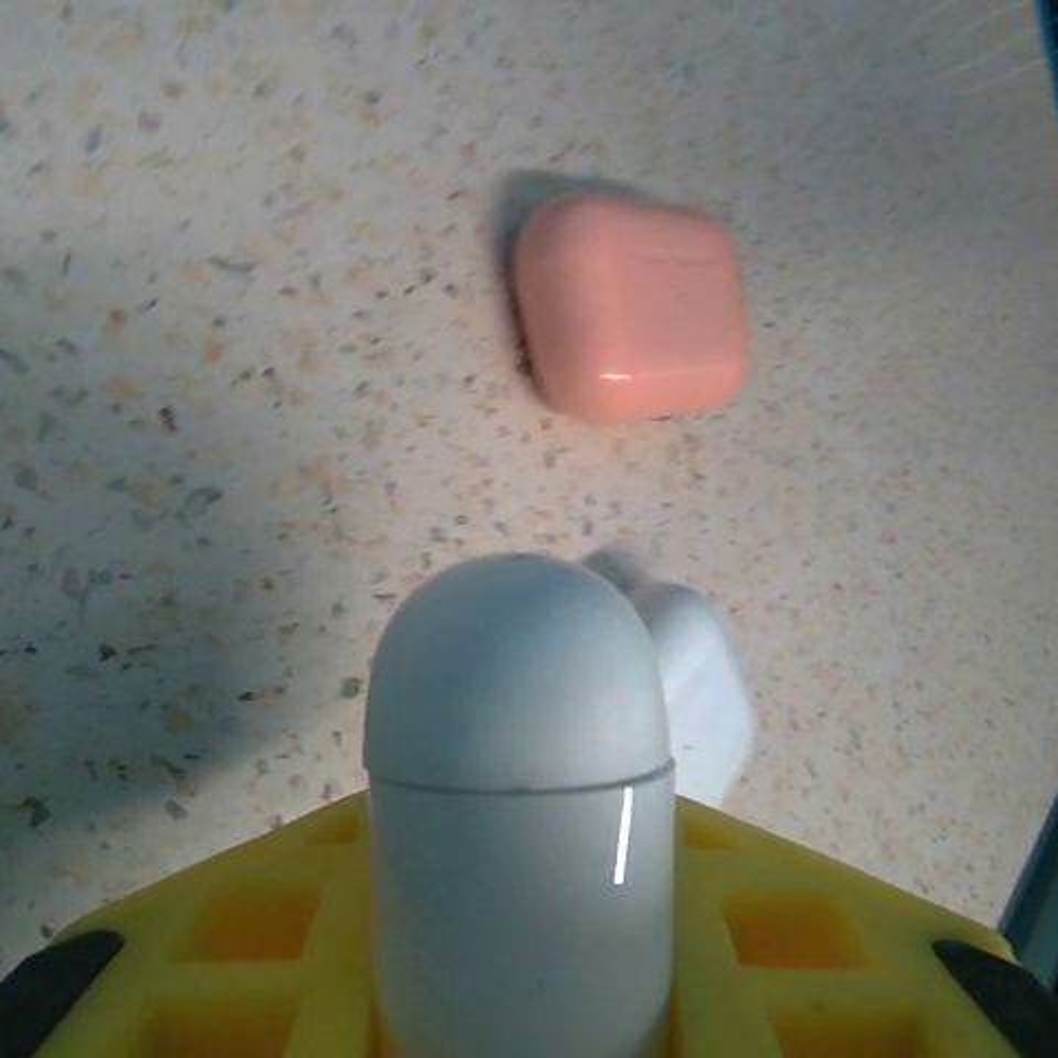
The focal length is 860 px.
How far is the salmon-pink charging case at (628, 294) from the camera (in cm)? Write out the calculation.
Physical span: about 4.2 cm
Edges: (612, 197), (648, 416)
Apparent span = sqrt((648 - 612)^2 + (416 - 197)^2) = 222 px
Distance from the camera = focal length * physical span / apparent span = 860 * 4.2 / 222 = 16.3 cm
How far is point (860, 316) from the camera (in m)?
0.27
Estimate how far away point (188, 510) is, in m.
0.12
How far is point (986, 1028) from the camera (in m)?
0.05
